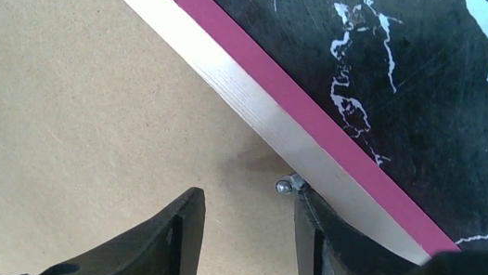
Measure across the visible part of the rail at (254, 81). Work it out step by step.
Real size: about 2.3 cm
Edges: (230, 107), (274, 62)
Apparent size = sqrt((274 - 230)^2 + (107 - 62)^2) = 63 px
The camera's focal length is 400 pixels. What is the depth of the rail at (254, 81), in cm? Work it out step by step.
Distance from the camera = focal length * real size / apparent size = 400 * 2.3 / 63 = 14.6 cm
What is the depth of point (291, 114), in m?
0.140
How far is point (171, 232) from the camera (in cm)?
10.1
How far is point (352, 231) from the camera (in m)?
0.098
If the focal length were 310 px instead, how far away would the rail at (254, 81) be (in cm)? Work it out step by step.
Distance from the camera = focal length * real size / apparent size = 310 * 2.3 / 63 = 11.3 cm
